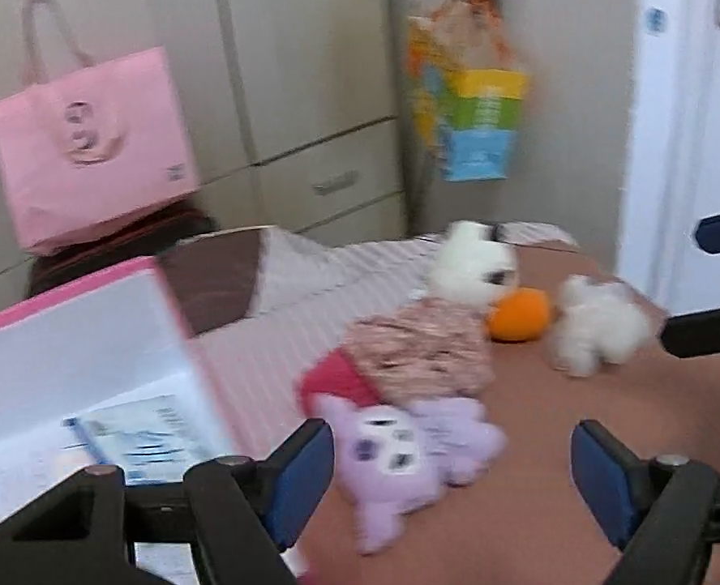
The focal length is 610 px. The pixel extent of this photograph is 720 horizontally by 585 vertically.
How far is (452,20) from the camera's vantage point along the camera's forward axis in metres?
0.93

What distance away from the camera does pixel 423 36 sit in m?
0.95

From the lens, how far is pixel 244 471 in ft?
0.35

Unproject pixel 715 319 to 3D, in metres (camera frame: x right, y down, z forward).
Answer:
(0.124, 0.010, 0.185)

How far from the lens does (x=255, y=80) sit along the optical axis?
111.1 cm

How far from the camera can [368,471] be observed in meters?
0.34

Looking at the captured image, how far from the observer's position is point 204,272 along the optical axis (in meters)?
0.65

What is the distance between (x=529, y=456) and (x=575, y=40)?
0.64m

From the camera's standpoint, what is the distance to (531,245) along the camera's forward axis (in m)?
0.58

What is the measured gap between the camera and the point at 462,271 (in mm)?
464

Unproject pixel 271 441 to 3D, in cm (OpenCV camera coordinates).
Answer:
(-6.4, 10.4, 41.3)

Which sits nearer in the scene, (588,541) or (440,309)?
(588,541)

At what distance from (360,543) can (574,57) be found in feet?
2.39

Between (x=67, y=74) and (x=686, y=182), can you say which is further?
(x=67, y=74)

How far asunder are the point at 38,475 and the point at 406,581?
0.28 metres

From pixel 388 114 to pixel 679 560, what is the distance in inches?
52.19

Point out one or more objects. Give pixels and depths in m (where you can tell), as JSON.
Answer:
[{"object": "small orange round plush", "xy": [521, 315], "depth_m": 0.449}, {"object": "fluffy white plush", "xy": [598, 322], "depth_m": 0.414}, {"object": "brown-covered table", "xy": [643, 439]}]

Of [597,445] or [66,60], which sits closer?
[597,445]
